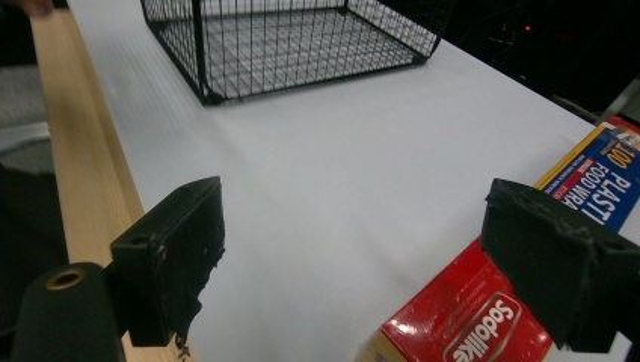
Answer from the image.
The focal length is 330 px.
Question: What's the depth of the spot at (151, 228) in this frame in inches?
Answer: 2.3

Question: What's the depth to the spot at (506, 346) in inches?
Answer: 5.5

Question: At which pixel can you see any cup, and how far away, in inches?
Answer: Cup not visible.

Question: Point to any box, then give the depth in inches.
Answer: (459, 323), 5.7 inches

